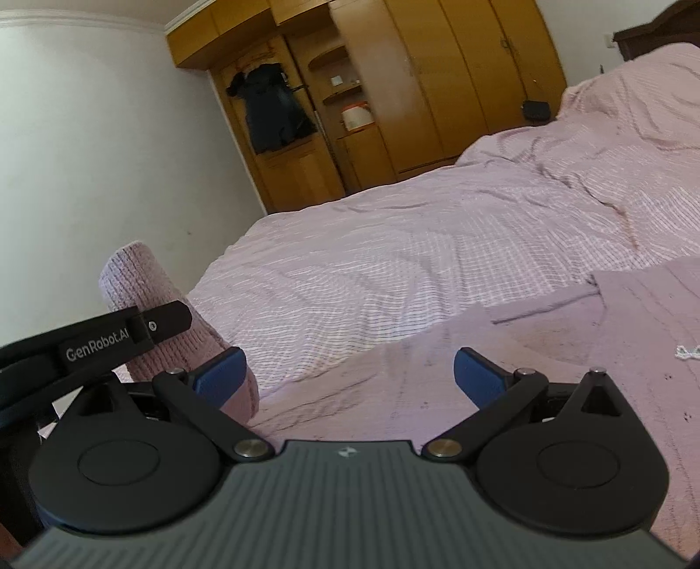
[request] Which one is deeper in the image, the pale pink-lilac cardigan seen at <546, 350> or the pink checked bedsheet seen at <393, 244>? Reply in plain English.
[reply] The pink checked bedsheet lies farther out.
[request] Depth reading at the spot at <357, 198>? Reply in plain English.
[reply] Approximately 1.27 metres.
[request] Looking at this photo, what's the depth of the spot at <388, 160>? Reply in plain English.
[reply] Looks like 2.63 metres.
